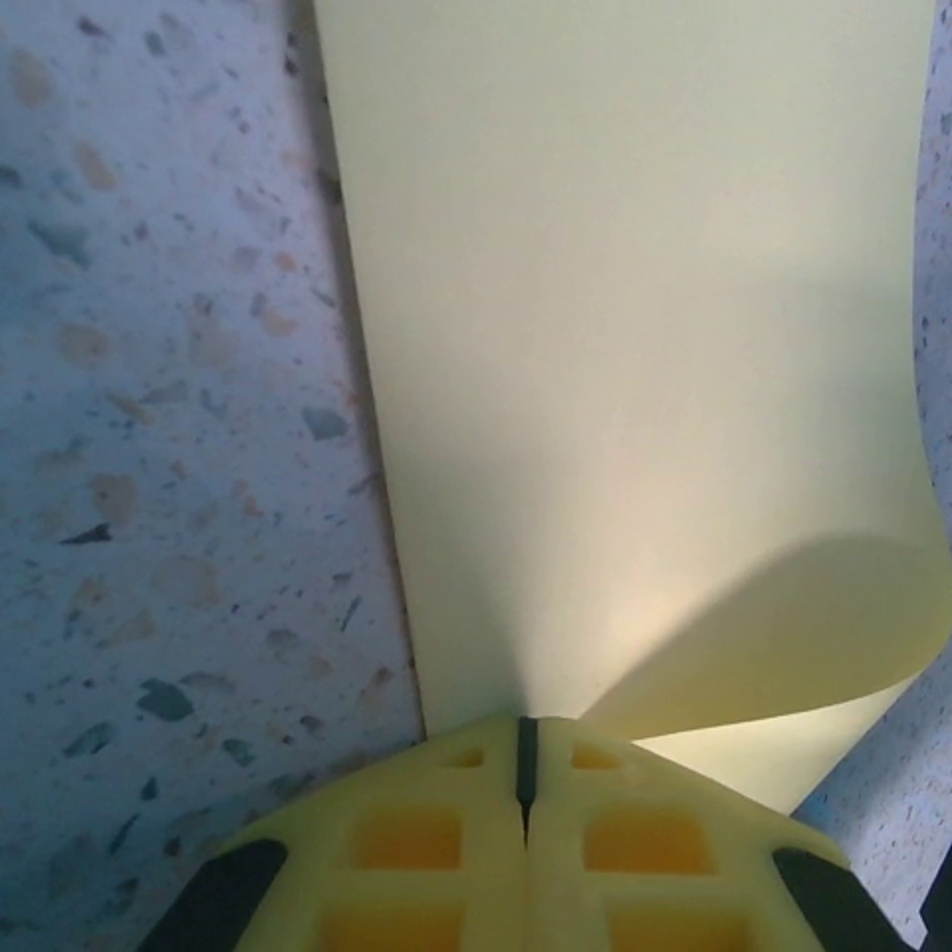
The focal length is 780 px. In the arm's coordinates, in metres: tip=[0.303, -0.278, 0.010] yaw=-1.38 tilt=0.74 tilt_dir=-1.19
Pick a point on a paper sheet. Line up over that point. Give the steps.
Paper sheet: at (629, 213)
Where the gripper would land: (514, 748)
Gap right in the picture ~ 0.018 m
Gap up in the picture ~ 0.062 m
Picture right, in the arm's axes = (cos(yaw), sin(yaw)) = (cos(-1.38), sin(-1.38)) = (0.190, -0.982)
Picture up, in the arm's axes = (-sin(yaw), cos(yaw)) = (0.982, 0.190)
Move = gap right * picture right + gap up * picture up = 0.018 * (0.190, -0.982) + 0.062 * (0.982, 0.190) = (0.064, -0.006) m
Goal = tip + move = (0.303, -0.278) + (0.064, -0.006) = (0.367, -0.284) m
Distance to move = sqrt(0.064**2 + (-0.006)**2) = 0.064 m
Lined up to begin with (within 0.02 m)? 0.064 >= 0.02, so no
